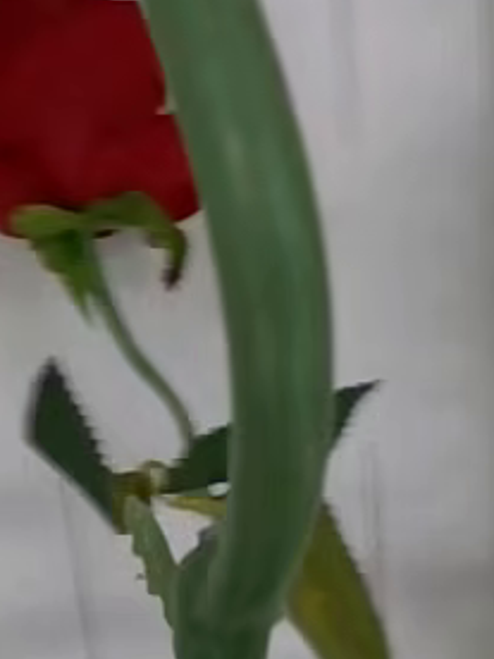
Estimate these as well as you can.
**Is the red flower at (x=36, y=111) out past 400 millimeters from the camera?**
no

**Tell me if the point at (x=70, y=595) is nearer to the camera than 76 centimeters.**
yes

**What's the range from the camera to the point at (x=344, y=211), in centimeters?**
approx. 32.1 centimeters

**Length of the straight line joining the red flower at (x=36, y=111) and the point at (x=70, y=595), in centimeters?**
approx. 17.9 centimeters

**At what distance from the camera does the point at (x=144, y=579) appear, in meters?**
approx. 0.335 meters

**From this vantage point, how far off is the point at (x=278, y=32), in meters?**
approx. 0.309 meters

